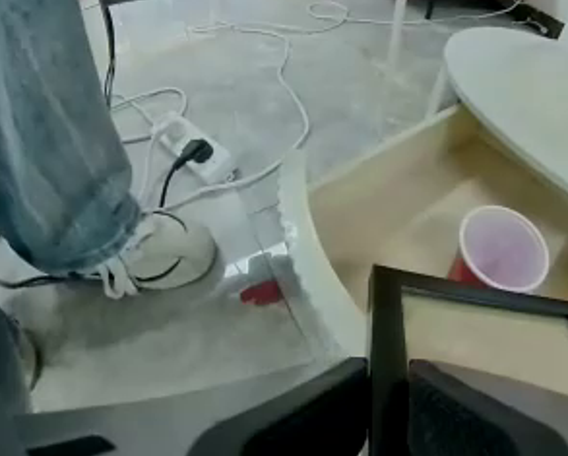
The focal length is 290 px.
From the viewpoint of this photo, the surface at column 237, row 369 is 0.324 m away.
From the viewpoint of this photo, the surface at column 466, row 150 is 0.329 m away.
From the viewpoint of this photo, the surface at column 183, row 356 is 0.341 m away.
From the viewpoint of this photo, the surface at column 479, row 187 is 0.296 m away.
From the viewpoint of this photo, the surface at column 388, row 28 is 0.789 m away.
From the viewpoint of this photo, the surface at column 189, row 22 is 0.942 m away.
